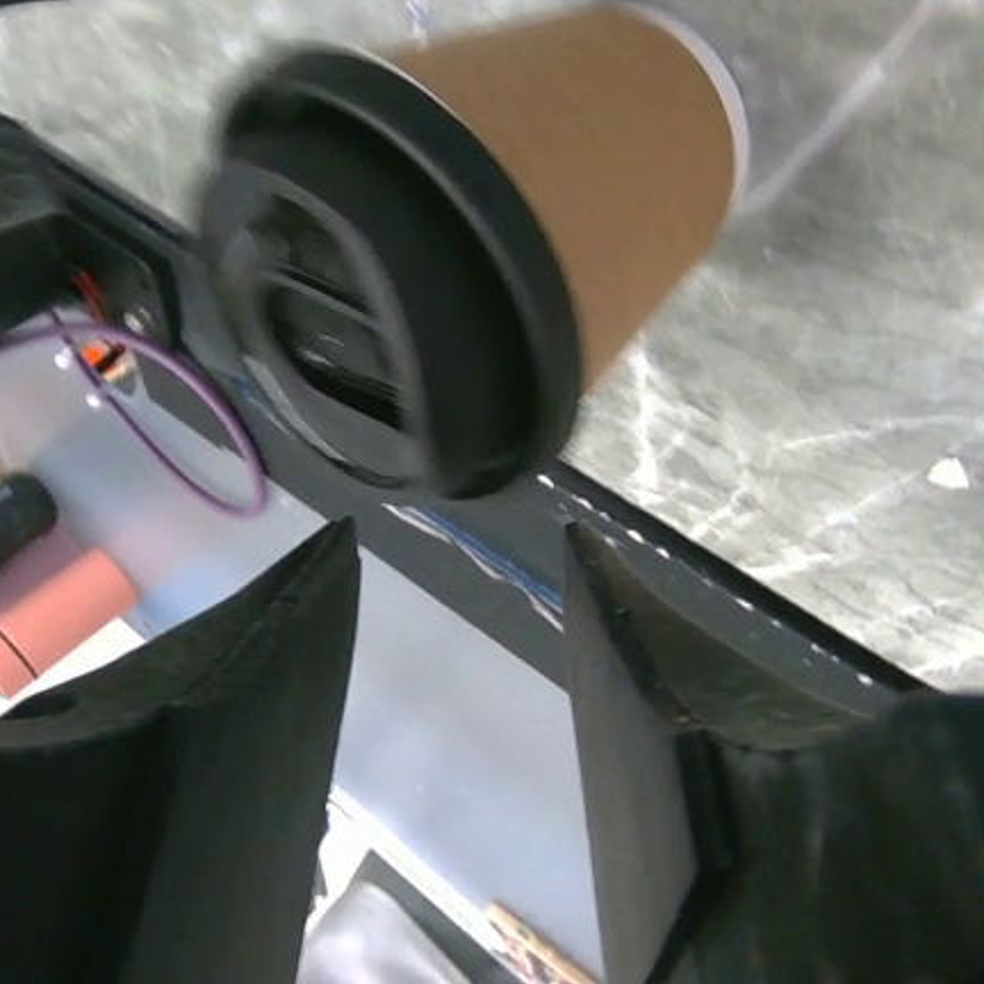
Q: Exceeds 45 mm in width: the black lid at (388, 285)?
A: Yes
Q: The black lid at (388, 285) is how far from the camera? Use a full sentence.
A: The camera is separated from the black lid at (388, 285) by 5.1 in.
